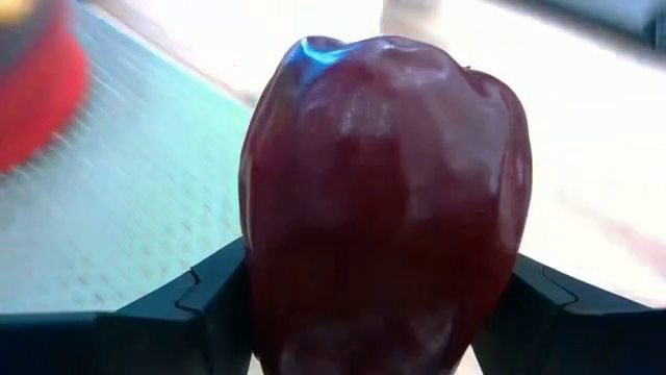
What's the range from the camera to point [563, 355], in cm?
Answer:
6.0
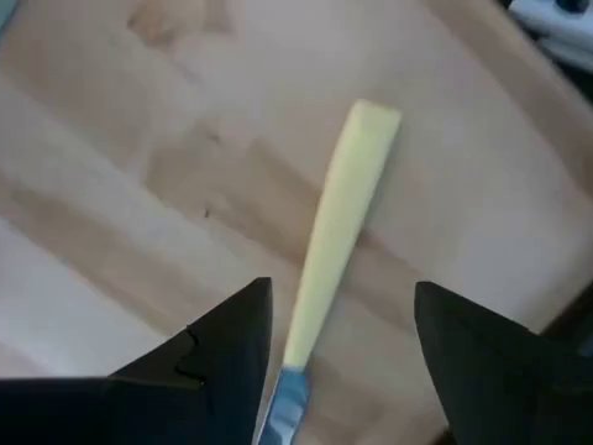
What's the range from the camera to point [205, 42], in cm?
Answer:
15.0
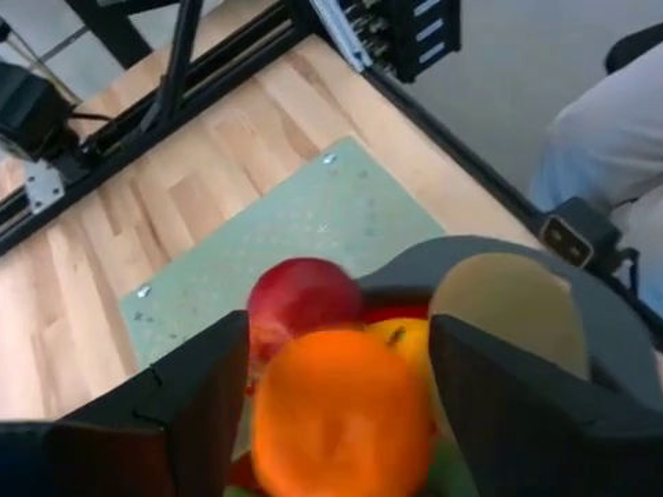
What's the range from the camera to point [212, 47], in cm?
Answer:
61.1
